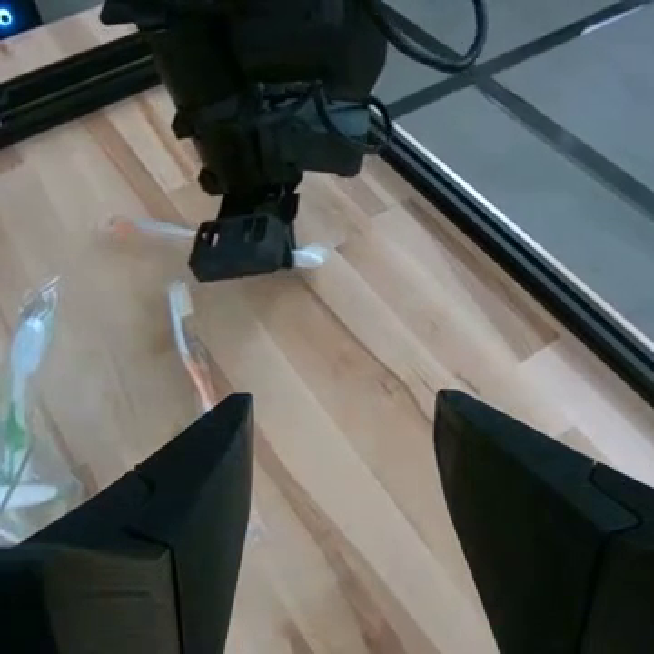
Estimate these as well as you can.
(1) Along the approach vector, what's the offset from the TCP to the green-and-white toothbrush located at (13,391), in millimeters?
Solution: It's 151mm.
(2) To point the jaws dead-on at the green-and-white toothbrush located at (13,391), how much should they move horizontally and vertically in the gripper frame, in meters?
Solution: You'd move 0.143m to the left and 0.071m down.
